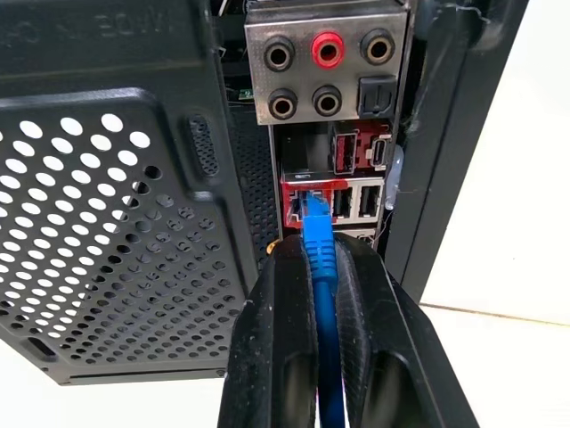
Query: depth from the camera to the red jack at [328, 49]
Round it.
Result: 4 in
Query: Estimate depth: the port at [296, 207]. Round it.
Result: 5 in
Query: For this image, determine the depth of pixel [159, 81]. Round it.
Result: 3 in
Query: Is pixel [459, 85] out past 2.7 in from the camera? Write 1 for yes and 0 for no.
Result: 1
